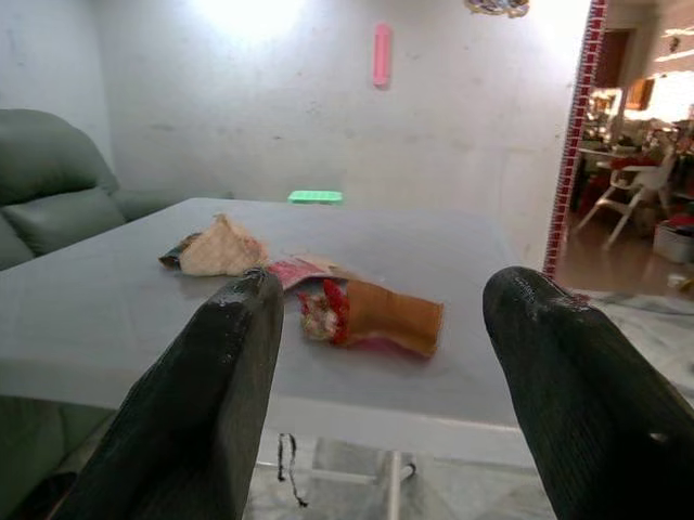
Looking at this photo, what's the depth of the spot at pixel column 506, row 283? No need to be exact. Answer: The z-distance from the camera to the spot at pixel column 506, row 283 is 94 mm.
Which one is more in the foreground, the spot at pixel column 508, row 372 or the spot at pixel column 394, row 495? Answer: Between the spot at pixel column 508, row 372 and the spot at pixel column 394, row 495, the one that comes first in depth is the spot at pixel column 508, row 372.
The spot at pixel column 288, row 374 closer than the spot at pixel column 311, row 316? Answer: yes
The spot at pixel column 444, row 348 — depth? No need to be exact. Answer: The scene depth at the spot at pixel column 444, row 348 is 430 mm.
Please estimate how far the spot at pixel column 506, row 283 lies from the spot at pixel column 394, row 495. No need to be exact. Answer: A string stretched from the spot at pixel column 506, row 283 to the spot at pixel column 394, row 495 would measure 863 mm.
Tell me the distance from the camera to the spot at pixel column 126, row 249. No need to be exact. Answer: The depth of the spot at pixel column 126, row 249 is 774 mm.
